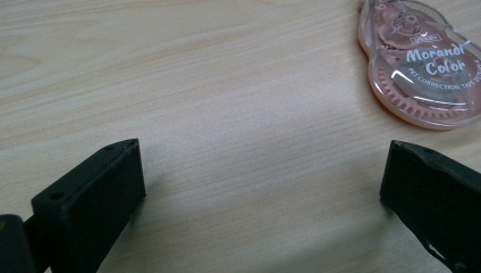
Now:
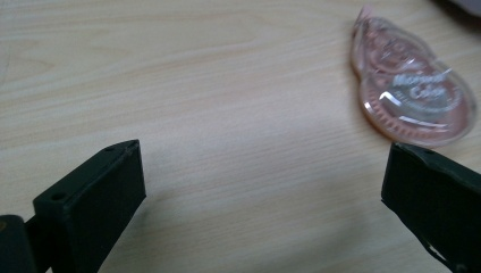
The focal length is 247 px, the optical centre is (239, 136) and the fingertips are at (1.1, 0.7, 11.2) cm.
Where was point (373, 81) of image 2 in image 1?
[383, 59]
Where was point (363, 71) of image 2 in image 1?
[371, 48]
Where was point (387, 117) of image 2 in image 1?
[399, 98]
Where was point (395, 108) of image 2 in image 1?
[408, 87]
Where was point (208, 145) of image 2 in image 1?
[205, 137]
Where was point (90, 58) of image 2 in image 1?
[78, 51]
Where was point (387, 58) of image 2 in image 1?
[398, 32]
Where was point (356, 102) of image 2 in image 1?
[365, 83]
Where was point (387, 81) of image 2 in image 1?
[398, 58]
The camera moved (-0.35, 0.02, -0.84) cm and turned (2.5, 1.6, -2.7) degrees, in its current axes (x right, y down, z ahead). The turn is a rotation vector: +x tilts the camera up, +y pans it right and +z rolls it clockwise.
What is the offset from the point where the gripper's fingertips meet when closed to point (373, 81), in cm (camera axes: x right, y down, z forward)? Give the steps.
In image 1: (383, 59)
Lens distortion: small
Corrected for the turn = (383, 59) rotated by (-2.5, -1.6, 2.7) degrees = (375, 78)
Shift in y = 78 − 81 = -3 px, too small to triangulate
Estimated depth ≈ 12.5 cm
Right of the camera = (x − centre x) × depth / focal length = (373 − 239) × 12.5 / 247 = 6.8 cm
Down from the camera = (y − centre y) × depth / focal length = (81 − 136) × 12.5 / 247 = -2.8 cm
From the fingertips = (right, down, depth) − fingertips = (6.8, -2.8, 12.5) − (1.1, 0.7, 11.2) = (5.7, -3.5, 1.3) cm
Would closing now pinch that exact spot? no
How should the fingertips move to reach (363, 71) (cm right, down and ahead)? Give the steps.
In image 1: (371, 48)
Lens distortion: small
Corrected for the turn = (371, 48) rotated by (-2.5, -1.6, 2.7) degrees = (364, 67)
Shift in y = 67 − 71 = -4 px, too small to triangulate
Estimated depth ≈ 13.2 cm
Right of the camera = (x − centre x) × depth / focal length = (363 − 239) × 13.2 / 247 = 6.6 cm
Down from the camera = (y − centre y) × depth / focal length = (71 − 136) × 13.2 / 247 = -3.5 cm
From the fingertips = (right, down, depth) − fingertips = (6.6, -3.5, 13.2) − (1.1, 0.7, 11.2) = (5.5, -4.2, 2.0) cm
Would closing now pinch that exact spot? no
